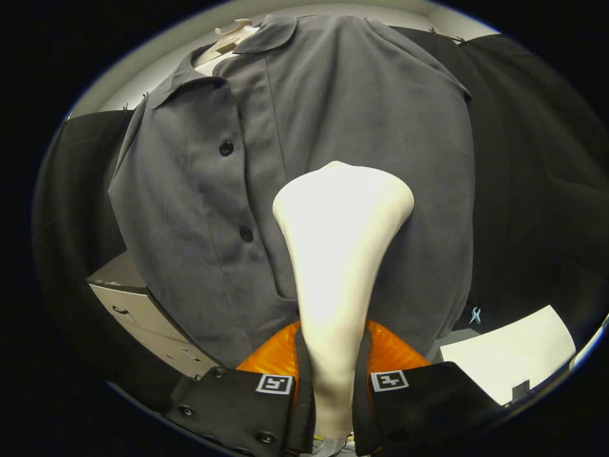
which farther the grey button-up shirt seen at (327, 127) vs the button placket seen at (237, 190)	The button placket
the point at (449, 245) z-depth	15.1 cm
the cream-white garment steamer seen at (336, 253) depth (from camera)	11.0 cm
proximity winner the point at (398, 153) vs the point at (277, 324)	The point at (398, 153)
